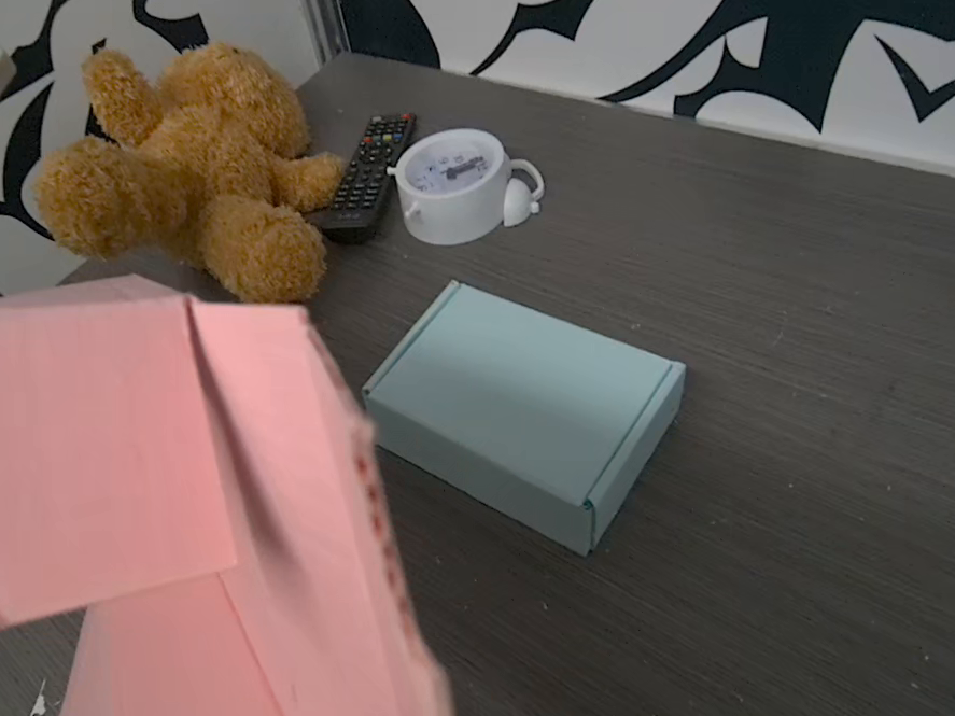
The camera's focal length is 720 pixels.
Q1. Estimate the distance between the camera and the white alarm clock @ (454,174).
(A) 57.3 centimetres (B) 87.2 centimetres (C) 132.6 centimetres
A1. (A) 57.3 centimetres

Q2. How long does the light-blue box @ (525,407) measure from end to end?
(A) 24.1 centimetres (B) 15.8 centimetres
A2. (B) 15.8 centimetres

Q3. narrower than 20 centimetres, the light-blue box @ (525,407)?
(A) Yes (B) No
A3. (A) Yes

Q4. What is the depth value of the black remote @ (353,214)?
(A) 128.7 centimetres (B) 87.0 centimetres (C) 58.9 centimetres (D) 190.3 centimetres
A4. (C) 58.9 centimetres

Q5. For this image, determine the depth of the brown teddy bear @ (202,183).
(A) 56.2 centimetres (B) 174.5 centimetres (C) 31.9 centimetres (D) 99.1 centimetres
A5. (A) 56.2 centimetres

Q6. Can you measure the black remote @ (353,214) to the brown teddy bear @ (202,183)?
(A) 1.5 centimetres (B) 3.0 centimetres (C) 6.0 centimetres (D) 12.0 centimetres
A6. (D) 12.0 centimetres

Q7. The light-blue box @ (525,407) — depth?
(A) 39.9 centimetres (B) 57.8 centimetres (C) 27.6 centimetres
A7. (A) 39.9 centimetres

